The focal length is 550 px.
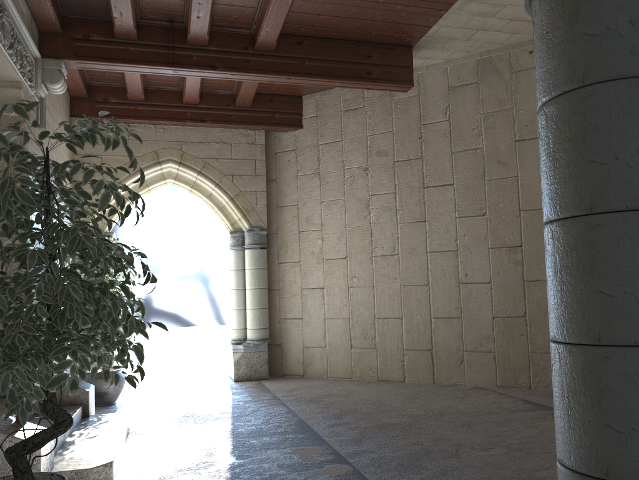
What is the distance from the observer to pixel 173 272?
8.03 m

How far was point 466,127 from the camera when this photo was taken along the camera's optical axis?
5.62 metres

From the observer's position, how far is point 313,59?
5.10 metres

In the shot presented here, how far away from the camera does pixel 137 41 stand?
15.4 feet

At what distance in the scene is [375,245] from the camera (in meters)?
6.07

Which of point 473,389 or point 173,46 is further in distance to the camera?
point 473,389

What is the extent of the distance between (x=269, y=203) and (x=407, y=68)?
7.70ft

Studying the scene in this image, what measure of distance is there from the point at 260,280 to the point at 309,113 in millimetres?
2054

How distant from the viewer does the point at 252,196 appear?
6.51 m

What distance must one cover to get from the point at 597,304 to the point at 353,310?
17.1ft

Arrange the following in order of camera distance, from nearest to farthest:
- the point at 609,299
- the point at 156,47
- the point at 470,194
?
the point at 609,299 < the point at 156,47 < the point at 470,194

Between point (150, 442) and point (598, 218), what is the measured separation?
11.1ft

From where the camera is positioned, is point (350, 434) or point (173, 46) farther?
point (173, 46)

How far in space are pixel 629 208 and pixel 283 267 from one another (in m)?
5.78

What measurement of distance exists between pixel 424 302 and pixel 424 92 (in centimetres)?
222

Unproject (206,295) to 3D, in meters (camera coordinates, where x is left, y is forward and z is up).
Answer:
(1.66, 8.13, -0.43)

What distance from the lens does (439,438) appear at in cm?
355

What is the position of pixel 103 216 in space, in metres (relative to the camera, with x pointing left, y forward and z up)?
(0.82, 2.09, 0.19)

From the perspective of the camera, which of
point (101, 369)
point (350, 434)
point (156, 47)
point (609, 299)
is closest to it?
point (609, 299)

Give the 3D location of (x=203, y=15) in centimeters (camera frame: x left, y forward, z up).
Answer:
(90, 432, 195)

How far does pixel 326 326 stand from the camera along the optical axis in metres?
6.34

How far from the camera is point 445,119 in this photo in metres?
5.73

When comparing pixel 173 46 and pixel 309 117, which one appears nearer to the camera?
pixel 173 46
